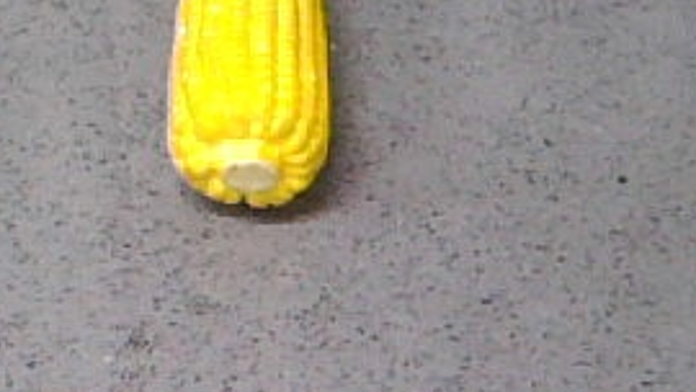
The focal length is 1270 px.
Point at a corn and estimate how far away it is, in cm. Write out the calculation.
Location: (248, 132)
Endpoints: (176, 28), (326, 28)
Apparent span = 326 - 176 = 150 px
Real span ≈ 4.9 cm
Depth = focal length × real span / apparent span = 1270 × 4.9 / 150 = 41.5 cm
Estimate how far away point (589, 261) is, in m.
0.39
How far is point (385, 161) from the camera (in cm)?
42.3
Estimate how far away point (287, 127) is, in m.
0.38
